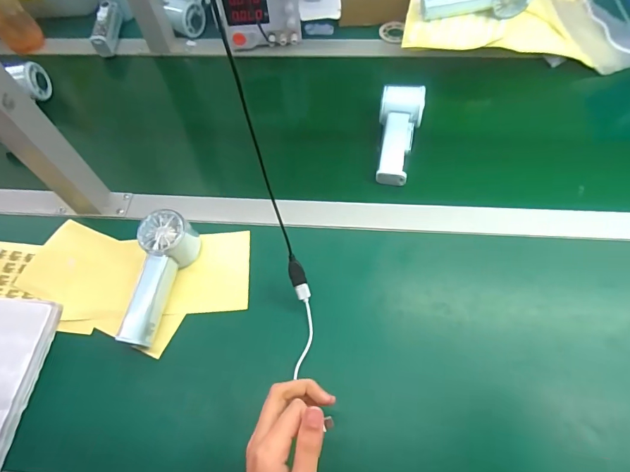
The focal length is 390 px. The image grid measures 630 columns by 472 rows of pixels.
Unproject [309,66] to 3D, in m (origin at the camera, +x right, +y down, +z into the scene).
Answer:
(-0.010, -0.329, 0.765)

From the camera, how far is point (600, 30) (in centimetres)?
67.3

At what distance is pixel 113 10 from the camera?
0.730 metres

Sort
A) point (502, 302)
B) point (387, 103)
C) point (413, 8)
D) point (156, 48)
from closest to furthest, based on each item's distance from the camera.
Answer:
point (502, 302), point (387, 103), point (413, 8), point (156, 48)

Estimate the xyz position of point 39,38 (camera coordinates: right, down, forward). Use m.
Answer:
(-0.524, -0.376, 0.751)

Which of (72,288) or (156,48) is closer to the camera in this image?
(72,288)

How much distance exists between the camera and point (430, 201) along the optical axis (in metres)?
0.894

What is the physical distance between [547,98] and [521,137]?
3.24 inches

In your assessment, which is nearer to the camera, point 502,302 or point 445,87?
point 502,302

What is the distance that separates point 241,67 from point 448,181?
0.491m

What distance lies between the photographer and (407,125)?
55.0 centimetres

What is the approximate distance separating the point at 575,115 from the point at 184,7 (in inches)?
29.16

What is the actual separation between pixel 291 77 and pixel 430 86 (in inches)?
10.75

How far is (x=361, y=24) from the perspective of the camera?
0.718 meters

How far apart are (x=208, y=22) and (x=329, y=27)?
22.6cm

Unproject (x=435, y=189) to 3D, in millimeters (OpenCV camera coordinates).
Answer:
(269, -105, 882)

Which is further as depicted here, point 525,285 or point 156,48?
point 156,48

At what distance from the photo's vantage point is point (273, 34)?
26.78 inches

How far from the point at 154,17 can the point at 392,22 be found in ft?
1.353

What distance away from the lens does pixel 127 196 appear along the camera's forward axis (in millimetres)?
552

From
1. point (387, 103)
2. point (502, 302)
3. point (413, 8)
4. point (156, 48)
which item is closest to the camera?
point (502, 302)

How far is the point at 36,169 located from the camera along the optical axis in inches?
17.84

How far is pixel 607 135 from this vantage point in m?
0.766
